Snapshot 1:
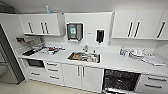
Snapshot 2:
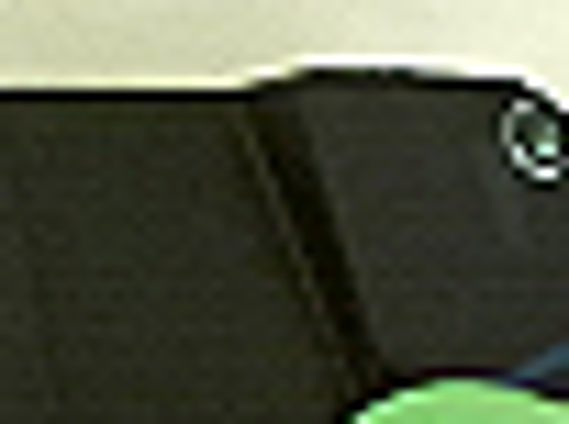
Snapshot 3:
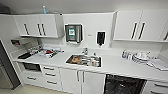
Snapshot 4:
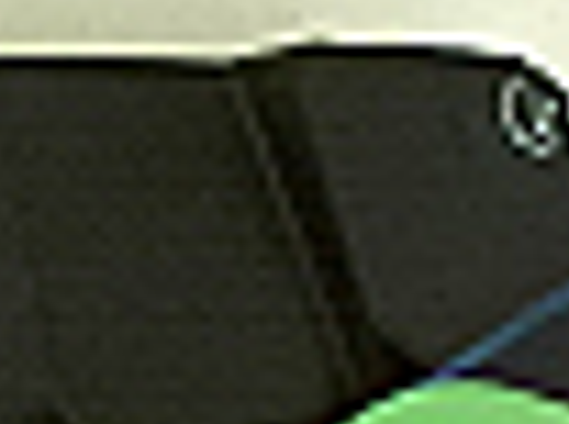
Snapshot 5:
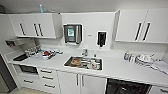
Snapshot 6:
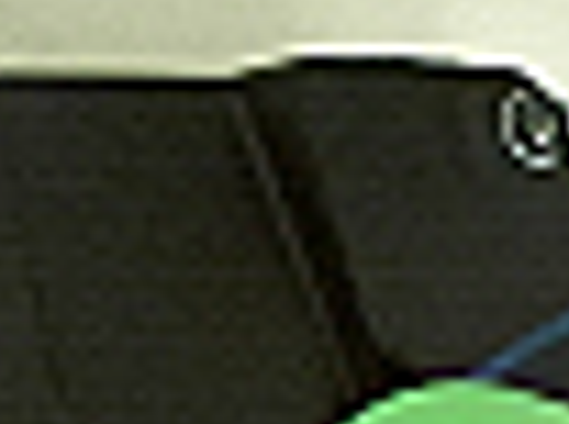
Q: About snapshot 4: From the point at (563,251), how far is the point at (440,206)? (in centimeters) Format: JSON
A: {"answer_cm": 9.8}
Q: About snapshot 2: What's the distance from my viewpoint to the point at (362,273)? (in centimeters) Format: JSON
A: {"answer_cm": 58.3}
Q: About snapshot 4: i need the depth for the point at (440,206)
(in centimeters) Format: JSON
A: {"answer_cm": 63.1}
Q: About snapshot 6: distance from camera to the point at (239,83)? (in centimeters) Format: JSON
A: {"answer_cm": 63.9}
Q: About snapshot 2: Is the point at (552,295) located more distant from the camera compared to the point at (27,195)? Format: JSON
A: {"answer": true}
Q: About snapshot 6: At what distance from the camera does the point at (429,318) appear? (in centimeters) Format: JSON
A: {"answer_cm": 59.5}
